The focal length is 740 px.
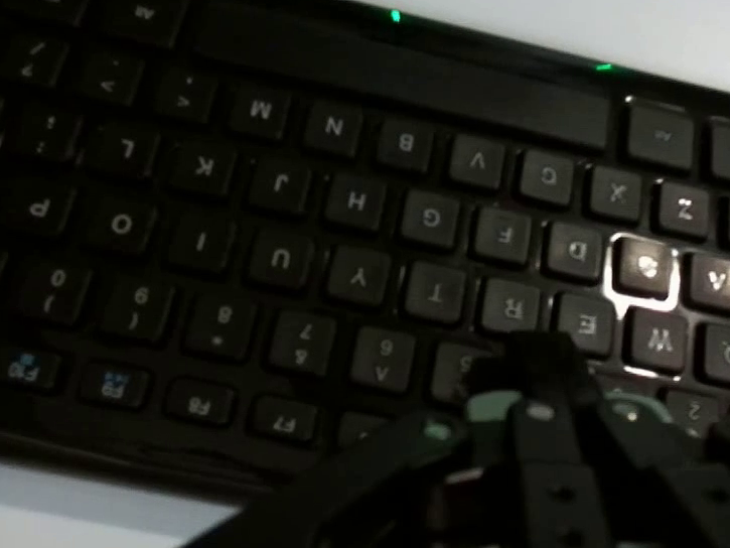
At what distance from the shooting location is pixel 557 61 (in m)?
0.208

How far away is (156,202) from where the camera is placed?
0.181 meters

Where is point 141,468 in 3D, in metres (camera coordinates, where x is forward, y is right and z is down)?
(0.163, -0.049, 0.043)

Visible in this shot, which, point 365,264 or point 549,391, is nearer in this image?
point 549,391

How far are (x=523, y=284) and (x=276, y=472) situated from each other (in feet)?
0.241

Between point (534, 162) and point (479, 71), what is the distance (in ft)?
0.099

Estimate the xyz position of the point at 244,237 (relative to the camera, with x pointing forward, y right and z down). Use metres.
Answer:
(0.181, -0.029, -0.009)

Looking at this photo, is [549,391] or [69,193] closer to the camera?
[549,391]

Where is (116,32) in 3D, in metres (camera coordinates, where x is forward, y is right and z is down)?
(0.194, -0.063, -0.061)

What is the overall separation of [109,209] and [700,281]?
147mm

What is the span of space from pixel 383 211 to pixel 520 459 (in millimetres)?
90

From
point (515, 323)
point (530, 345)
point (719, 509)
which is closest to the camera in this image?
point (719, 509)

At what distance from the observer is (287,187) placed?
0.184m

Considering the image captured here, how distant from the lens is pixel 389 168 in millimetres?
189

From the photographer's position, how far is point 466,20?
22.4 centimetres

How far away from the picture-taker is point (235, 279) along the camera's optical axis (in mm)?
178

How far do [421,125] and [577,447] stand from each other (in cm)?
10.5

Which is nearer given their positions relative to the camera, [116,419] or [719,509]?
[719,509]

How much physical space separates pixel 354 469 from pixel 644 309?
103mm

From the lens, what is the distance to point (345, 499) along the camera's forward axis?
10.2 cm

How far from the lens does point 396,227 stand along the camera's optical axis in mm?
185

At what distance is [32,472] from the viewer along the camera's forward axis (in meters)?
0.180

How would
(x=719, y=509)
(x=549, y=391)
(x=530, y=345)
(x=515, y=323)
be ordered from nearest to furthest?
(x=719, y=509)
(x=549, y=391)
(x=530, y=345)
(x=515, y=323)
